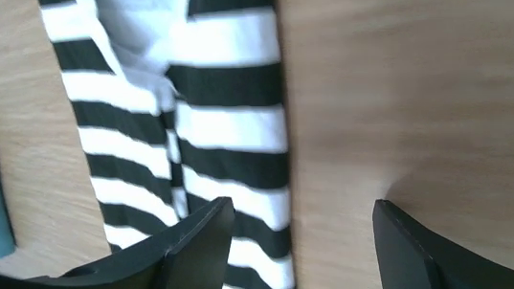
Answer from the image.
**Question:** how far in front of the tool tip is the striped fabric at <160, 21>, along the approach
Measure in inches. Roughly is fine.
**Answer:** 3 in

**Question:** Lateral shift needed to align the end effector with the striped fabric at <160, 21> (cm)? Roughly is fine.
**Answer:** Left by 7 cm

